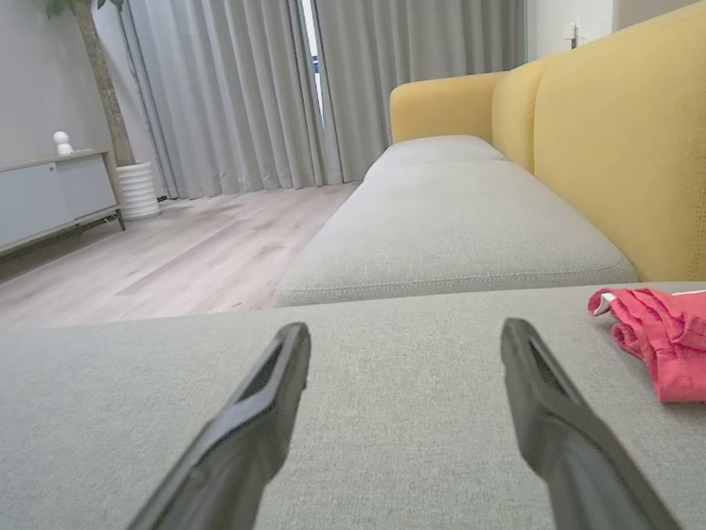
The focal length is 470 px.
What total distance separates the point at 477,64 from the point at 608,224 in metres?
2.958

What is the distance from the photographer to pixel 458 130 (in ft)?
8.916

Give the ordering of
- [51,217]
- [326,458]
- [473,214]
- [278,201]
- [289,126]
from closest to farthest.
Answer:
[326,458]
[473,214]
[51,217]
[278,201]
[289,126]

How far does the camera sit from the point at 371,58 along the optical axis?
11.586 feet

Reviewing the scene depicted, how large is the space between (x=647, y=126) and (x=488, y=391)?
55.2 centimetres

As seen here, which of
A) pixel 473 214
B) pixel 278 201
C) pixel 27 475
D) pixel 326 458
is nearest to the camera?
pixel 326 458

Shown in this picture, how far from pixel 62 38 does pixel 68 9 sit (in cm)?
23.5

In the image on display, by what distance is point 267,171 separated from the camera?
393.1 centimetres

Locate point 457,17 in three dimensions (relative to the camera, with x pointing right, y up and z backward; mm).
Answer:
(730, 1712, -3339)

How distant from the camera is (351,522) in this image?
9.30 inches

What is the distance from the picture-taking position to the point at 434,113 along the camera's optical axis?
8.980 ft

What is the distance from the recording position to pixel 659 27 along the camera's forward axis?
687mm

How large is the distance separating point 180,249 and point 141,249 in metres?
0.254

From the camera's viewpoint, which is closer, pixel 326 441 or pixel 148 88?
pixel 326 441

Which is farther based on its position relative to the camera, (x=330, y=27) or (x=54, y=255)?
(x=330, y=27)

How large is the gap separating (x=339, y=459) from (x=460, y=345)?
0.150m

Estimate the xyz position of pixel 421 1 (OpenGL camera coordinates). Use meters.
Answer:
(0.476, 1.817, -3.355)

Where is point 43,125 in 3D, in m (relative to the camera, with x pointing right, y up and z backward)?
(-1.819, 0.818, -3.002)

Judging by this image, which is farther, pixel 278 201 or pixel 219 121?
pixel 219 121

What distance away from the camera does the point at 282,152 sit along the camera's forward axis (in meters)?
3.854

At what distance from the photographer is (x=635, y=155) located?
698 millimetres

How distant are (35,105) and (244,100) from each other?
135.6 centimetres

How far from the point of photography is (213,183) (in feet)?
13.199
